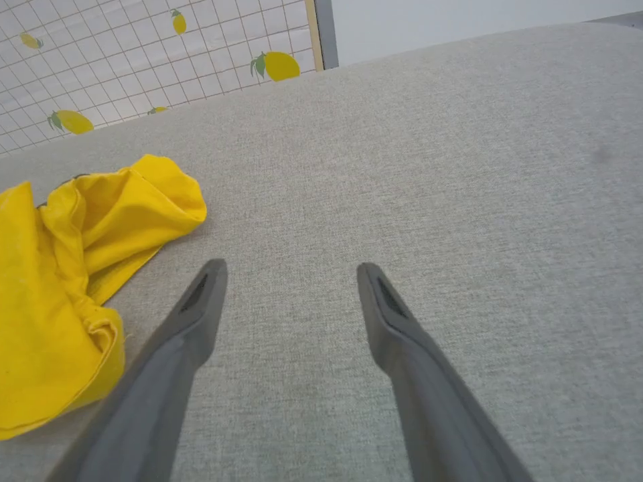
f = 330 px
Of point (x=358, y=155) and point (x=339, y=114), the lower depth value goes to point (x=358, y=155).
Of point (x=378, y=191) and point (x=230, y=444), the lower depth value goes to point (x=230, y=444).
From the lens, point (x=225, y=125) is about 29 centimetres away.
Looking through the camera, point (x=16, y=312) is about 13 centimetres away.
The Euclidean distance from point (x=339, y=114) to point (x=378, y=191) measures 10 centimetres.
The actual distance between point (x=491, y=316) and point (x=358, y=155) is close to 13 centimetres.
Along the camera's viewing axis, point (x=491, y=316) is 15 centimetres out.
